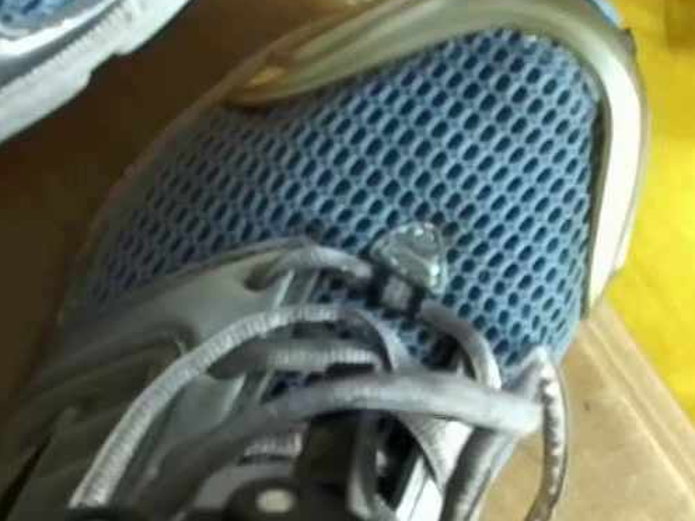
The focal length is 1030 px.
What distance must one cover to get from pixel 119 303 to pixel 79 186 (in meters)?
0.060

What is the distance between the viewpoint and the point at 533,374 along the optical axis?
199 mm

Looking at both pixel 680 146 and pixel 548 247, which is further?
pixel 680 146

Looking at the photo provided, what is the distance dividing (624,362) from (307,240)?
0.117m

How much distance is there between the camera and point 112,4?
0.171 m

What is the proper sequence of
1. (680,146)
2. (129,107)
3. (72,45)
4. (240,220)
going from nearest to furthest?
1. (72,45)
2. (240,220)
3. (129,107)
4. (680,146)

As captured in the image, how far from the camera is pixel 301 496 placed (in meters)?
0.116

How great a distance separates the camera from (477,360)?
186mm

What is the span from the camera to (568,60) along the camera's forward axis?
197 millimetres

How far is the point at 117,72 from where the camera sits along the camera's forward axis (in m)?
0.244

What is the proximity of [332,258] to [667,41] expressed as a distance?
35.3cm

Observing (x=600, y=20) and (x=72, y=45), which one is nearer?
(x=72, y=45)

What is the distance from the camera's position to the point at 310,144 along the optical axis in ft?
0.642

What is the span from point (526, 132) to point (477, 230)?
0.83 inches

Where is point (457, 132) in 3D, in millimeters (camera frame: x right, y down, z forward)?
(21, -24, 194)

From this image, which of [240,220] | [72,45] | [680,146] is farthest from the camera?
[680,146]

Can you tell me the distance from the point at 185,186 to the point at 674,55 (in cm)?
34.6

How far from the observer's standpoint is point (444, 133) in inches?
7.65

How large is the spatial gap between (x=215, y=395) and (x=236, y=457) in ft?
0.039

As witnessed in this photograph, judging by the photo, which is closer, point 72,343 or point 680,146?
point 72,343

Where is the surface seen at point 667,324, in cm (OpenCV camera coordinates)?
(16.1, 3.2, 50.2)

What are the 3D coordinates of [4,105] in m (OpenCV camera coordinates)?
(-0.056, -0.025, 0.178)

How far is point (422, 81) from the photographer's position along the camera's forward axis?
197 mm
